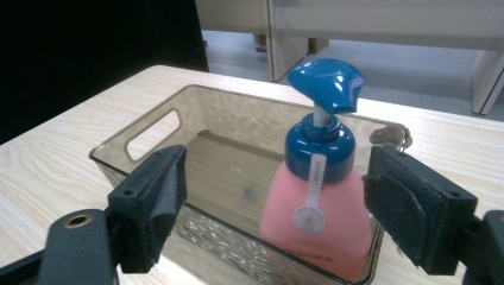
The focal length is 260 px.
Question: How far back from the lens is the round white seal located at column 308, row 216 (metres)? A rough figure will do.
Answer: Around 0.14 m.

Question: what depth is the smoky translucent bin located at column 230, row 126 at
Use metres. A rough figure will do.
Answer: The smoky translucent bin located at column 230, row 126 sits about 0.35 m away.

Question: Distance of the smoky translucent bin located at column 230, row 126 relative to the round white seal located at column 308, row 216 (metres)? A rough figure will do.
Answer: It comes to 0.23 m.

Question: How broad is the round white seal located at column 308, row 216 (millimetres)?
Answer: I'd estimate 17 mm.

